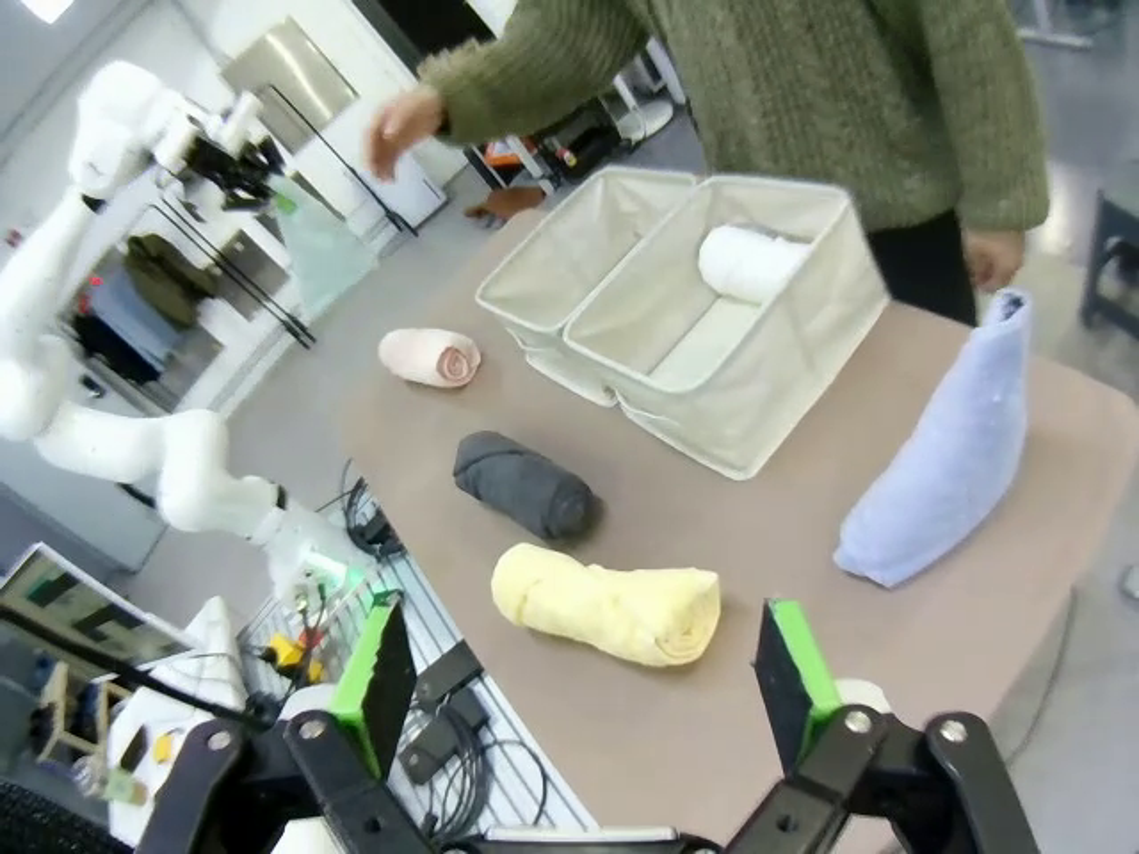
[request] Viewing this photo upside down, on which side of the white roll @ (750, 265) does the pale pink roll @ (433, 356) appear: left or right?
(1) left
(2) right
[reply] 2
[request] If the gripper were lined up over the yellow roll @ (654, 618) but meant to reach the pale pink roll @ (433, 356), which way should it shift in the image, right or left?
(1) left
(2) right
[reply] 1
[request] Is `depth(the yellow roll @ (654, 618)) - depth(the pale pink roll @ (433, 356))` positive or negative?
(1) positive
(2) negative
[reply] 2
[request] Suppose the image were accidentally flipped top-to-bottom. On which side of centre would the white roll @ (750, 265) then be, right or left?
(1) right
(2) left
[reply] 1
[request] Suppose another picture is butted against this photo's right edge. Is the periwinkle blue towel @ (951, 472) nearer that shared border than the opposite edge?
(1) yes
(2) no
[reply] 1
